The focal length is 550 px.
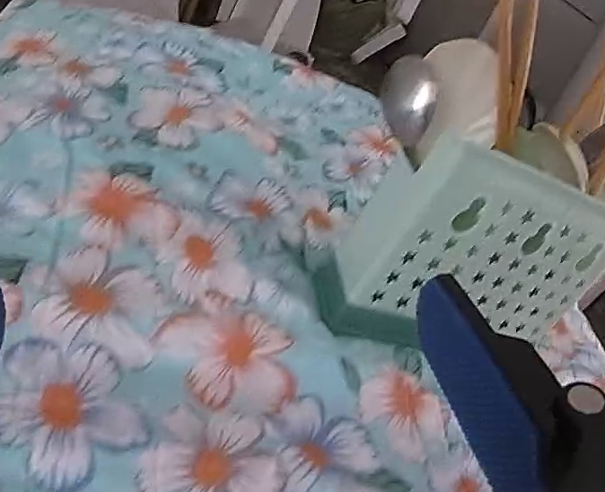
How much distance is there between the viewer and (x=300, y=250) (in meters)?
0.367

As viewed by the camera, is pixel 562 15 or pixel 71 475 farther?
pixel 562 15

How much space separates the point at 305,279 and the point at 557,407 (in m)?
0.276

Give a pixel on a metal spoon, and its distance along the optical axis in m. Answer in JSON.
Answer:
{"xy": [411, 99], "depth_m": 0.309}

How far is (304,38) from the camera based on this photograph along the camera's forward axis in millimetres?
2012

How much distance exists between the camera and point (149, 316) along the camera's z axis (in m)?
0.252

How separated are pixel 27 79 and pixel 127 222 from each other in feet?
0.526

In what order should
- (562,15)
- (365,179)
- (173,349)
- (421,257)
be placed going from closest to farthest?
(173,349)
(421,257)
(365,179)
(562,15)

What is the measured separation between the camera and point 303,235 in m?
0.378

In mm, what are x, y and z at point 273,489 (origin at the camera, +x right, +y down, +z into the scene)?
(-9, 111, 233)

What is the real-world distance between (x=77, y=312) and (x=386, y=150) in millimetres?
357

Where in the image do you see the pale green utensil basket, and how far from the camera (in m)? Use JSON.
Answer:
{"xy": [483, 242], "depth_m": 0.313}

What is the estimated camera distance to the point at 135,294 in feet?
0.835

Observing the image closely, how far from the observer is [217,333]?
26.6cm

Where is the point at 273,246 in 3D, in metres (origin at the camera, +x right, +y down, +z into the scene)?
(-0.018, 0.000, 0.345)

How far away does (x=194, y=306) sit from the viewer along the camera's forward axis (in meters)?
0.270

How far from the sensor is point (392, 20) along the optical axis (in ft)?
7.683

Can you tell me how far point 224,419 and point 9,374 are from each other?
96mm

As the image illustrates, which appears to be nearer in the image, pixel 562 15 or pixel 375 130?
pixel 375 130
